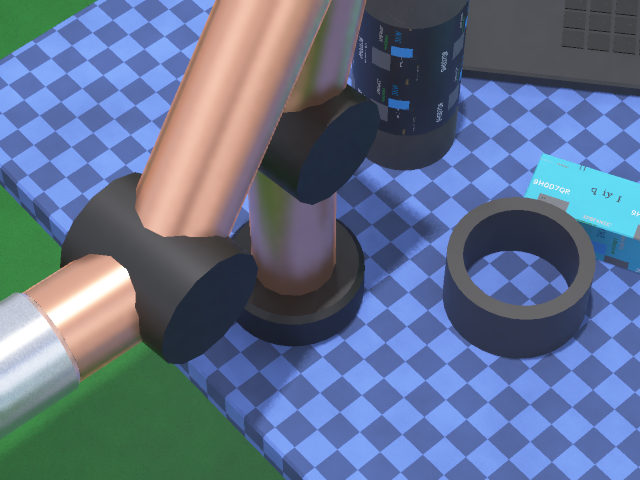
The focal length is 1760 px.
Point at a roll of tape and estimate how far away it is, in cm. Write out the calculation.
Pixel: (525, 235)
Endpoints: (499, 355), (534, 199)
Apparent size = √((534 − 499)² + (355 − 199)²) = 160 px
Real size ≈ 10.8 cm
Distance = focal length × real size ÷ apparent size = 1760 × 10.8 ÷ 160 = 118.8 cm
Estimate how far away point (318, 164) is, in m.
1.012
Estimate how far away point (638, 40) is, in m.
1.304
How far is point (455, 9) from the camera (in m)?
1.128
